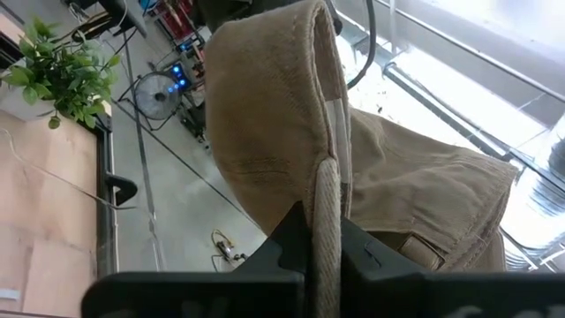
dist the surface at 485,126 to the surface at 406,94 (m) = 1.0
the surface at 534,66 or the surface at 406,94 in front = surface at 534,66
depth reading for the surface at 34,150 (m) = 0.4
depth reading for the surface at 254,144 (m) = 0.1
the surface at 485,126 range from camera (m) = 3.0
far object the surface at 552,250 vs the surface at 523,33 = surface at 552,250
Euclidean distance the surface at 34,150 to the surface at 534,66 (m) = 3.3
